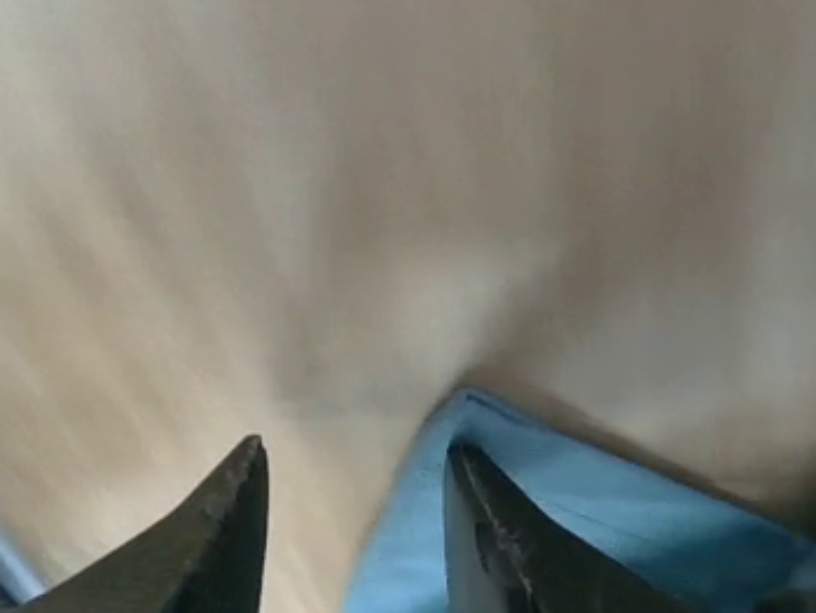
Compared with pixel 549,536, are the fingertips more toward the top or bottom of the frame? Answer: Top.
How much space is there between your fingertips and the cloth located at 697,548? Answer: 5.8 centimeters.
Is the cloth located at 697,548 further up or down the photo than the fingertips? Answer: Down.
